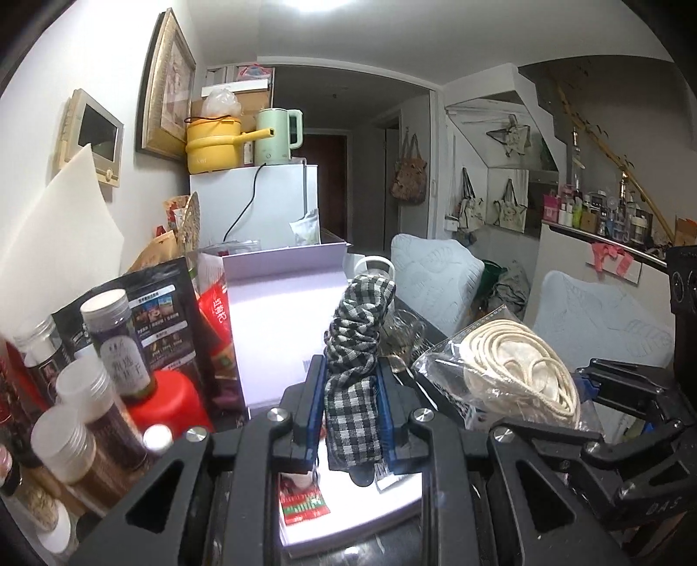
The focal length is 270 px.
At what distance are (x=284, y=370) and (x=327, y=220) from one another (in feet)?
12.314

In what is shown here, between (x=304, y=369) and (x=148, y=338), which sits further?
(x=304, y=369)

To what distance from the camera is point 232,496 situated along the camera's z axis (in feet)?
0.148

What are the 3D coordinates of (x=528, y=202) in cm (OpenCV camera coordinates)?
(188.3, -95.0, 218.8)

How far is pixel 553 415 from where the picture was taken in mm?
89

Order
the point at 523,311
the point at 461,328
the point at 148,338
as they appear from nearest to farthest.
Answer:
the point at 148,338
the point at 461,328
the point at 523,311

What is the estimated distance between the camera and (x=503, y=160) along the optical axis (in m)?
1.995

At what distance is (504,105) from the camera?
1.736 m

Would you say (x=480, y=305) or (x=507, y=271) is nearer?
(x=507, y=271)

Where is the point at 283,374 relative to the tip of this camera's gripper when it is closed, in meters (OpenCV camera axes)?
(-0.098, 0.088, 0.261)

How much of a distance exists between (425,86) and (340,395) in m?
2.241

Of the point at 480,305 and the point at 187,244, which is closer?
the point at 187,244

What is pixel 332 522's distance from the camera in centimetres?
23.5

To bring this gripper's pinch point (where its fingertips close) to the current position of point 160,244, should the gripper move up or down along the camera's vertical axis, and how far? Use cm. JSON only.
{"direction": "up", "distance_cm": 10.5}

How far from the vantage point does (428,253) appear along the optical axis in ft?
2.828

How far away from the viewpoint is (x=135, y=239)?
1.734 ft

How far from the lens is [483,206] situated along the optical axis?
2.085 meters

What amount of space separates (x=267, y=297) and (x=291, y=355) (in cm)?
11.2

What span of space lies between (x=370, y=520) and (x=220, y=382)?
31.8 centimetres

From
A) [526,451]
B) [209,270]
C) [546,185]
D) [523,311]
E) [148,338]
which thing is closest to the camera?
[526,451]

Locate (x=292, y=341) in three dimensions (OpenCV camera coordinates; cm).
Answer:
(-8.7, 7.7, 42.1)

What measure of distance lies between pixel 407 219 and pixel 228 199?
6.226ft

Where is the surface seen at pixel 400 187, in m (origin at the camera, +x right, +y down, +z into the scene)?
(0.483, -0.968, 2.266)

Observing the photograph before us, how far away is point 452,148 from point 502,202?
0.768m

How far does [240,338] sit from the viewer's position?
0.400 m

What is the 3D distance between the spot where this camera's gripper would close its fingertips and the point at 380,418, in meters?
0.046

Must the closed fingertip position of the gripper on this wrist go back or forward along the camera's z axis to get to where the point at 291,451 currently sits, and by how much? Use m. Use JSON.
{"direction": "back", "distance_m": 0.064}
